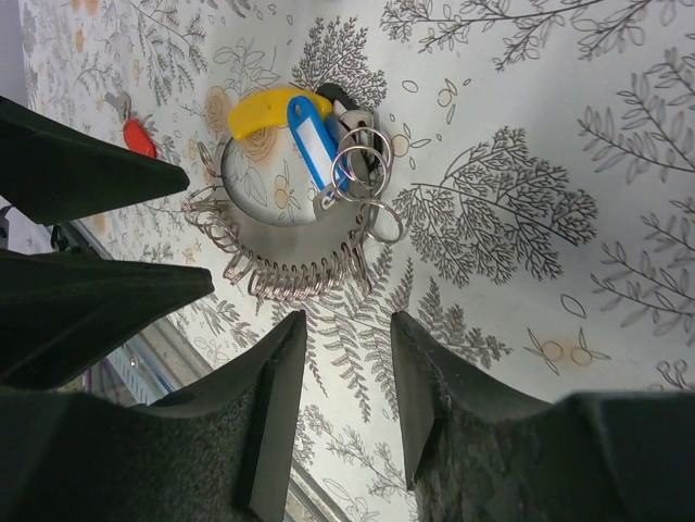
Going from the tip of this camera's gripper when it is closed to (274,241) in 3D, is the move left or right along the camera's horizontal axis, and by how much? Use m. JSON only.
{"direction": "left", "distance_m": 0.041}

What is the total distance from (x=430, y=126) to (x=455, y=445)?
130 mm

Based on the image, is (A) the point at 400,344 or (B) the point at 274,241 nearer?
(A) the point at 400,344

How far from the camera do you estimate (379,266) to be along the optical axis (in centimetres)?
18.9

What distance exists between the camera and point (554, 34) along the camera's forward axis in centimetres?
12.7

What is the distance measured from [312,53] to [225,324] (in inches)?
7.14

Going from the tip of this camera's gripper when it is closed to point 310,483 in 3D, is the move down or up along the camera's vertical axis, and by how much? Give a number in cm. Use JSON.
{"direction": "down", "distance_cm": 11.2}

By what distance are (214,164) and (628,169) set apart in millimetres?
225

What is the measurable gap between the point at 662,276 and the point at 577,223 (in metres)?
0.027

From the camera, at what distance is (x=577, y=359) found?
13.8 centimetres

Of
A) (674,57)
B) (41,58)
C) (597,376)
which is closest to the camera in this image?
(674,57)

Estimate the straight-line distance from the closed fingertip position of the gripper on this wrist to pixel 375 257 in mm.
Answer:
48

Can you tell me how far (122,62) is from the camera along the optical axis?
335 mm

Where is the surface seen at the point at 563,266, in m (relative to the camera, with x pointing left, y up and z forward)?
(-0.068, 0.000, 0.136)

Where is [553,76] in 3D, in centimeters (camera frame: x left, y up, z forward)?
(-6.2, 5.8, 12.9)

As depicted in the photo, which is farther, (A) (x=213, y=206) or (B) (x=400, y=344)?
(A) (x=213, y=206)

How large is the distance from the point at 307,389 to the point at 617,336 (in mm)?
161

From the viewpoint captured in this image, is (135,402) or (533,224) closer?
(533,224)

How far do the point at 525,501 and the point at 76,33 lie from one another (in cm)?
50.7

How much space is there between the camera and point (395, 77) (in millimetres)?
167

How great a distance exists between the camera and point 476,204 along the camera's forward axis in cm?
15.3

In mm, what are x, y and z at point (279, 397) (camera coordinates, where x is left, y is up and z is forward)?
(15, -28, 91)

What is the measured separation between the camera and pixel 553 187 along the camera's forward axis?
0.134 meters

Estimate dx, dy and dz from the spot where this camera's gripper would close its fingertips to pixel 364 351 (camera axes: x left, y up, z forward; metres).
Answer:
(-0.007, -0.022, 0.055)

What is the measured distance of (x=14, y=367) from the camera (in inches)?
5.81

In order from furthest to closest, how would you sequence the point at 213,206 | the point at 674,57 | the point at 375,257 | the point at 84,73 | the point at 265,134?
1. the point at 84,73
2. the point at 213,206
3. the point at 265,134
4. the point at 375,257
5. the point at 674,57

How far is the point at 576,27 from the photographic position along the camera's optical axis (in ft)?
0.403
